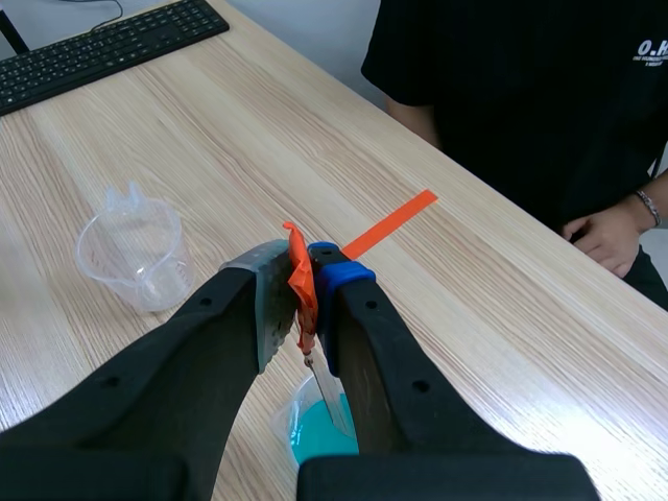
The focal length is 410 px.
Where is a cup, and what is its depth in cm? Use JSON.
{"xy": [136, 248], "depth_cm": 46.9}
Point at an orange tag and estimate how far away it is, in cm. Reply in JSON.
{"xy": [301, 279], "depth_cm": 11.0}
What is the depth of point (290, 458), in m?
0.35
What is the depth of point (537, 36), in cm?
45.6
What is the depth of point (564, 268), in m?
0.45
